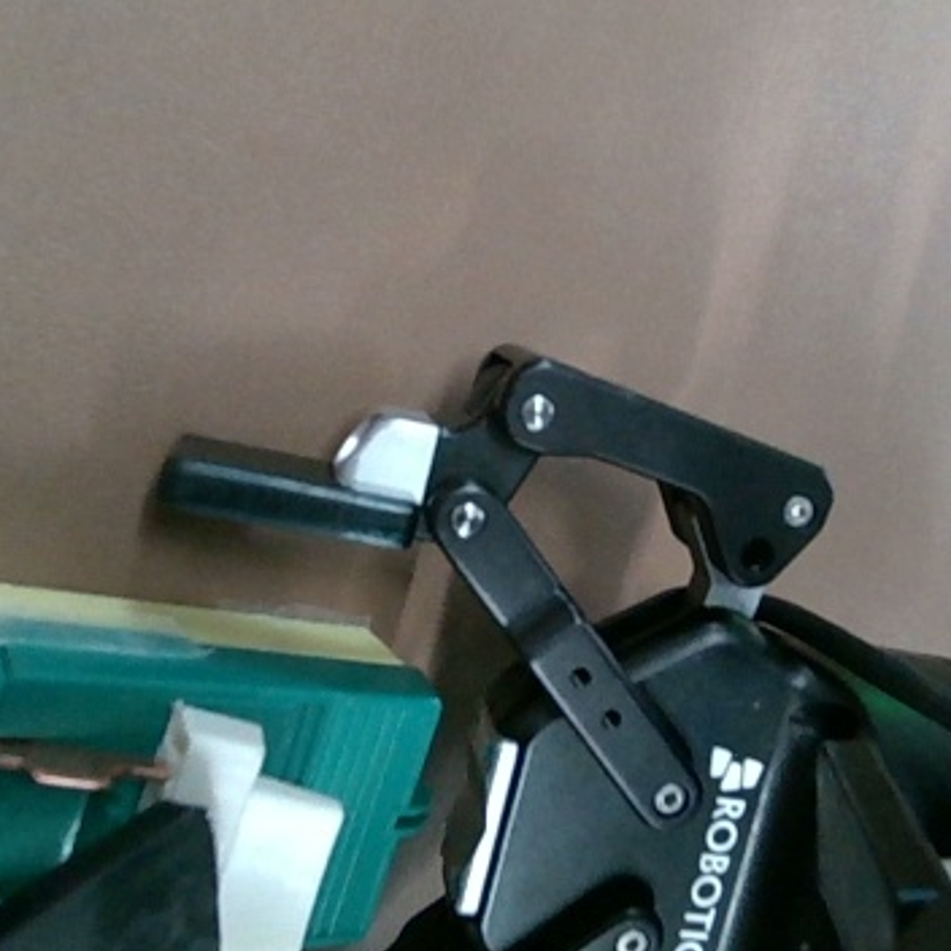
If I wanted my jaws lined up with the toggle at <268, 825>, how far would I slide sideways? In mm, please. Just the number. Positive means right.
-31
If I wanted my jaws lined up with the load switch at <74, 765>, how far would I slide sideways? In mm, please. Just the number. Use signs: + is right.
-53
